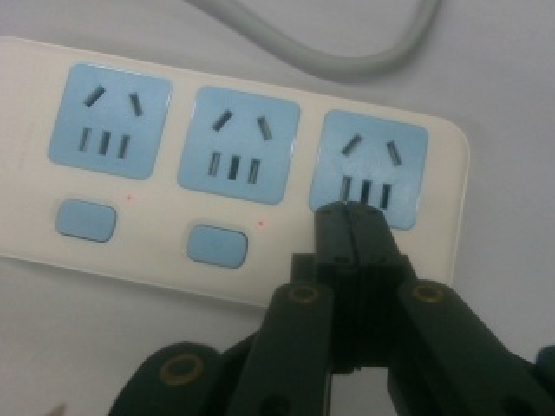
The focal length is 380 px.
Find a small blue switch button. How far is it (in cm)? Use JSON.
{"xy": [215, 245], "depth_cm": 11.5}
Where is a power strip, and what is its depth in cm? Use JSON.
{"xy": [144, 172], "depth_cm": 11.7}
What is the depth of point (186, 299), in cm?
14.1
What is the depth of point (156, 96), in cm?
11.9
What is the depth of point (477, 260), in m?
0.147
